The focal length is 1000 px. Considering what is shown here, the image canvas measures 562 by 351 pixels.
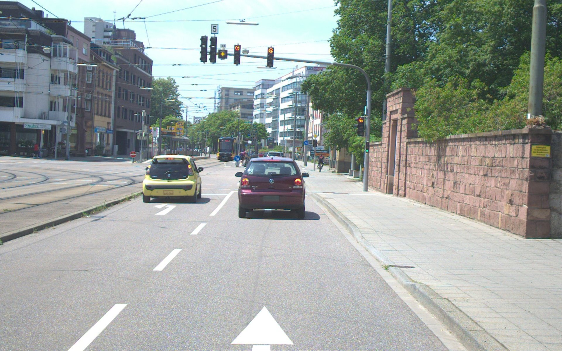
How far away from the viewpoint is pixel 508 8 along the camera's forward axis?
38350 millimetres

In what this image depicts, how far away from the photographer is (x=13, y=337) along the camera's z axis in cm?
823

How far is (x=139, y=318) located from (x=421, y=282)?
388 cm

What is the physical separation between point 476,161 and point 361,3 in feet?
103

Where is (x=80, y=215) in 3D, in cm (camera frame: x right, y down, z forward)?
(-450, 97, 2279)

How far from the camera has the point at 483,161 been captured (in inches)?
891

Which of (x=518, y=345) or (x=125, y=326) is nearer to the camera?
(x=518, y=345)

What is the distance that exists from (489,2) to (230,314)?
32.6 meters

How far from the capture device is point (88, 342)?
8.00 m

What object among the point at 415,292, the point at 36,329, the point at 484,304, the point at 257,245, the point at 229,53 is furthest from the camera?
the point at 229,53

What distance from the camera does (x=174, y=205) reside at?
2782cm

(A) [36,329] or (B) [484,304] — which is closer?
(A) [36,329]

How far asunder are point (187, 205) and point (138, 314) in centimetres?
1864

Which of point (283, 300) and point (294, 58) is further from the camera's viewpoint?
point (294, 58)

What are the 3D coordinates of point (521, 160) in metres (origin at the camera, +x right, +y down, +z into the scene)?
(4.60, -0.21, 19.02)

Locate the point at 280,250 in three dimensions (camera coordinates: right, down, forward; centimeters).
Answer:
(2, 123, 1583)

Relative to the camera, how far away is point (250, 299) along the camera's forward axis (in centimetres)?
1049

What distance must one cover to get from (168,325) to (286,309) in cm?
143

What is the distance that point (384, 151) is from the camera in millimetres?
44807

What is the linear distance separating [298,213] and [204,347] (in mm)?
17204

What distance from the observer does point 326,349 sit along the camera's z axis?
7827 mm

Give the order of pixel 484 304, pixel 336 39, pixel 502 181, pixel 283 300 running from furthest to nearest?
pixel 336 39, pixel 502 181, pixel 283 300, pixel 484 304

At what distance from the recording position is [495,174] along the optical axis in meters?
21.4
